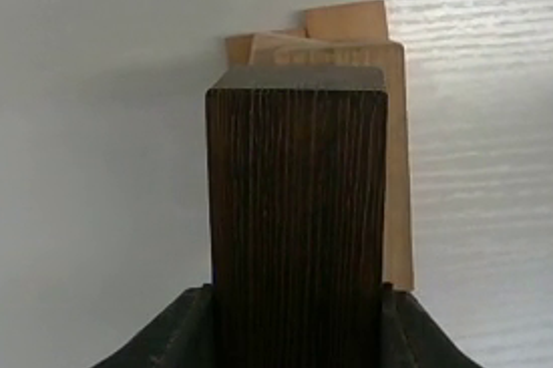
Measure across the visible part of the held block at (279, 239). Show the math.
True size ≈ 3.0 cm
Edge pixels: (212, 239), (383, 239)
Size in the image = 383 - 212 = 171 px
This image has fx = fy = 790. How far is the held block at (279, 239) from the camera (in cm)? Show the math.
Depth = focal length × true size / size in the image = 790 × 3.0 / 171 = 13.9 cm
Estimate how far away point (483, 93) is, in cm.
25.3
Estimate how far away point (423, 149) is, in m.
0.257
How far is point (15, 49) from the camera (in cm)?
24.9
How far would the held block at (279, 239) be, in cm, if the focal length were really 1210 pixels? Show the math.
Depth = focal length × true size / size in the image = 1210 × 3.0 / 171 = 21.2 cm
